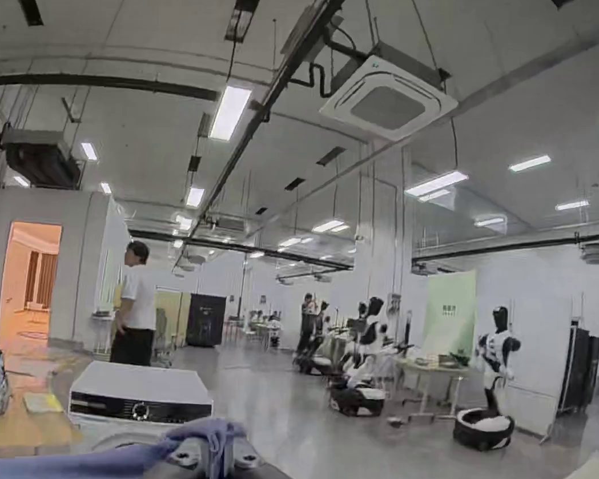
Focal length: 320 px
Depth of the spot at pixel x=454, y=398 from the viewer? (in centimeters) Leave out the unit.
402.5
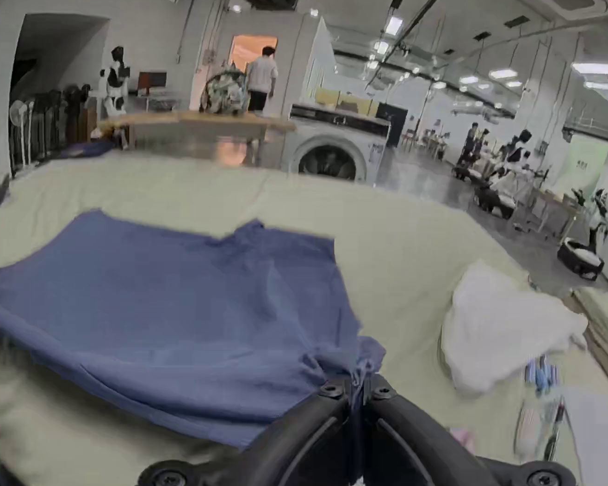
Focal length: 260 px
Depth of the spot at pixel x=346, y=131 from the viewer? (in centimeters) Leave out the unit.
141.1
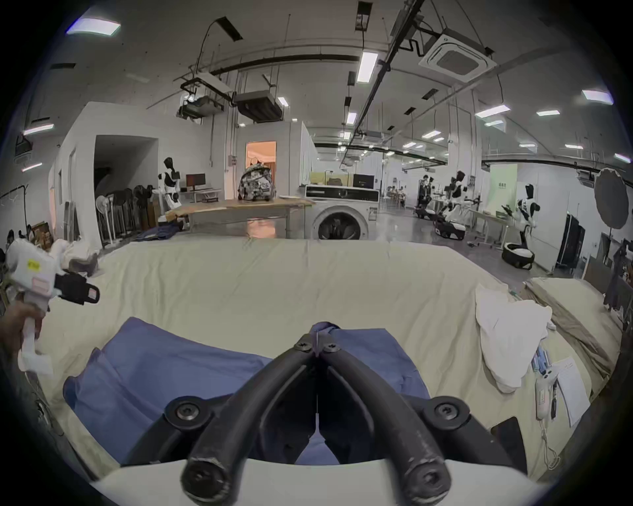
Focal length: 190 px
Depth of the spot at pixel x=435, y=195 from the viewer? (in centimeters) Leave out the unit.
558.2
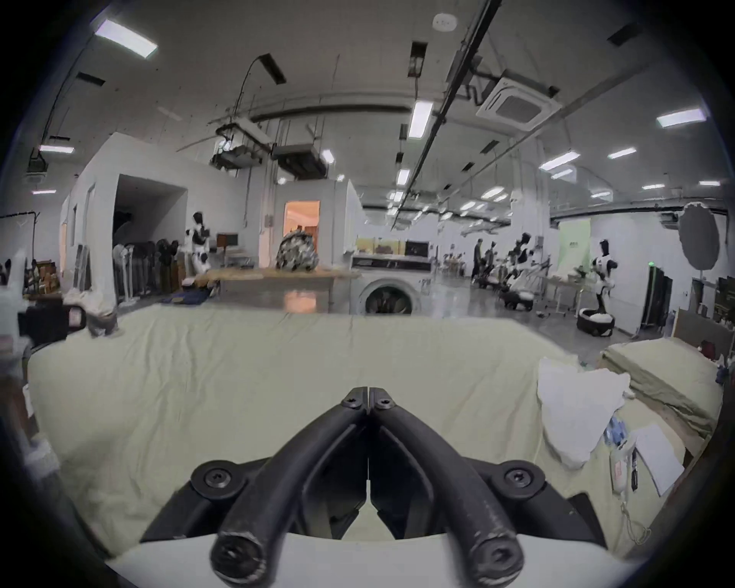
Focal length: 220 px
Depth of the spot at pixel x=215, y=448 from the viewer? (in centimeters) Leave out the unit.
24.2
